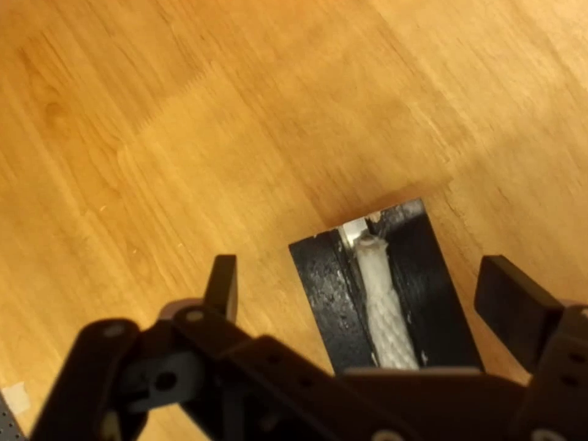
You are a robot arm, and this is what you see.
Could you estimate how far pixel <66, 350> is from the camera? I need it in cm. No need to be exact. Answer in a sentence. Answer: The depth of pixel <66, 350> is 34 cm.
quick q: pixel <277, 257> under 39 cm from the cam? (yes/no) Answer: yes
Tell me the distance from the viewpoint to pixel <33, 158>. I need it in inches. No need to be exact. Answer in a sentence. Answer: In this image, the depth of pixel <33, 158> is roughly 13 in.
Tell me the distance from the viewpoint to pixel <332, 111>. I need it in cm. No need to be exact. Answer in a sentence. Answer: Looking through the camera, pixel <332, 111> is about 27 cm away.
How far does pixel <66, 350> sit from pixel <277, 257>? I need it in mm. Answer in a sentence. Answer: The direct distance between pixel <277, 257> and pixel <66, 350> works out to 186 mm.
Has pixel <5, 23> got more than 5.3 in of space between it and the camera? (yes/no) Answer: yes
